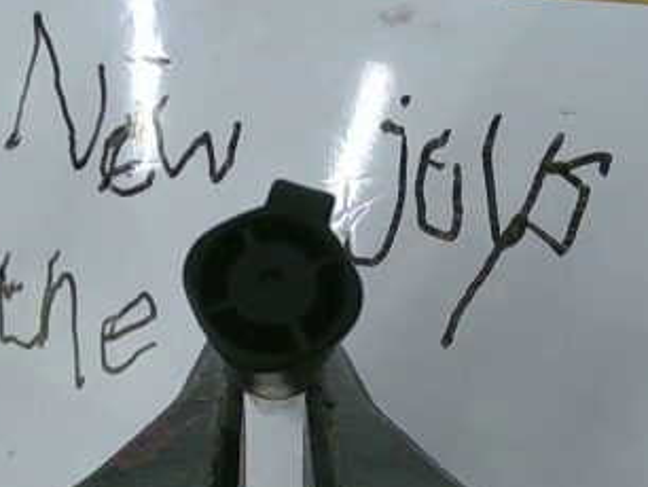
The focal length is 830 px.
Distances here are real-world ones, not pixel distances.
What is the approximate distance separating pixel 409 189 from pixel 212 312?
0.404 feet

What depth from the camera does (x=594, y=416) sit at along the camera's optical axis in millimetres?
192

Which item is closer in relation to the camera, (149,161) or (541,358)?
(541,358)

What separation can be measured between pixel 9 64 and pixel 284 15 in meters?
0.087

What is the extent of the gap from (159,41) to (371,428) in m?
0.144

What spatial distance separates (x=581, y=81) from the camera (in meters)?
0.180

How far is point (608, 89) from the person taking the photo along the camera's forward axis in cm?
17.8

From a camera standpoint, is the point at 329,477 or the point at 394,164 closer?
the point at 329,477

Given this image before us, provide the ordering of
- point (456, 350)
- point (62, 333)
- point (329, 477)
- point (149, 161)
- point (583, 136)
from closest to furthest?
point (329, 477) → point (583, 136) → point (456, 350) → point (149, 161) → point (62, 333)

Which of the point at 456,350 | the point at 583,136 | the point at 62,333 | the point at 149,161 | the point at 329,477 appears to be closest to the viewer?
the point at 329,477

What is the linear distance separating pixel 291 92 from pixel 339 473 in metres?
0.132

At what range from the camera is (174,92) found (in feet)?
0.713

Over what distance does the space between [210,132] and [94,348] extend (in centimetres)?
7.5

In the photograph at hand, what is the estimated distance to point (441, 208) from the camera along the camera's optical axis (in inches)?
7.73

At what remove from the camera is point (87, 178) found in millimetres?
232

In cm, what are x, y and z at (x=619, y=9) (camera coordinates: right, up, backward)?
(6.2, 4.9, -17.4)

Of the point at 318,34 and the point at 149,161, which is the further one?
the point at 149,161

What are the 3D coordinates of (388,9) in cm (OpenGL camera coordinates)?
(1.5, 5.4, -19.3)

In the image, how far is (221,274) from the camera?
0.080 metres

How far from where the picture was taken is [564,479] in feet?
0.650

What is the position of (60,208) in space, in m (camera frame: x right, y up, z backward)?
(-0.076, 0.010, -0.237)

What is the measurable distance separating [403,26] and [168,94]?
0.066m

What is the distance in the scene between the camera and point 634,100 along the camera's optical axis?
0.578 feet
